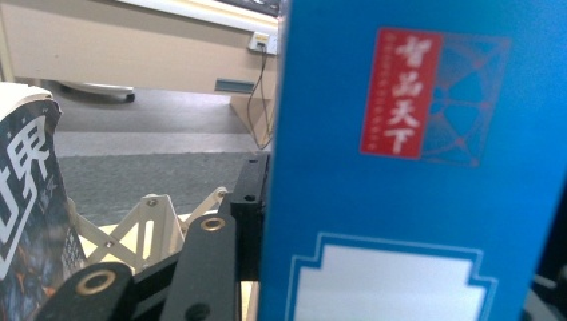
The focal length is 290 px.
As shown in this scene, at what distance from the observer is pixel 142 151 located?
1.49 metres

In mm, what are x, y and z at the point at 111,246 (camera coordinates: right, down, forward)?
(-163, 81, 272)

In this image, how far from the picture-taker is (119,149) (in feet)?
4.76

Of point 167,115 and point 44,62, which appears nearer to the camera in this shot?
point 44,62

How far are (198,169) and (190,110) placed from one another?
0.62 meters

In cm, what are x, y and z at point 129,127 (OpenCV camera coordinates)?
(-86.4, -18.4, 161.0)

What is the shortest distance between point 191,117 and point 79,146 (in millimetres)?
683

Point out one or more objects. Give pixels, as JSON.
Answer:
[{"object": "red label", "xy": [397, 98]}, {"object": "dark printed cover", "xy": [27, 221]}]

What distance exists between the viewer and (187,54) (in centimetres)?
133.9

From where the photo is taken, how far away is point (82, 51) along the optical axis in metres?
1.15

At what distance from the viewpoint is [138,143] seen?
5.016 feet

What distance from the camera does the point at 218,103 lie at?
2.18m

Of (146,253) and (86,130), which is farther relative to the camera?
(86,130)

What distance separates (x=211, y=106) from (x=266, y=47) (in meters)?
0.79

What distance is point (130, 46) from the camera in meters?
1.21

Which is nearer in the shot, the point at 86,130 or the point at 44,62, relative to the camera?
the point at 44,62

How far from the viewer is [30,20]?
101.8 centimetres

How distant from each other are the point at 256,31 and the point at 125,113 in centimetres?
92.9
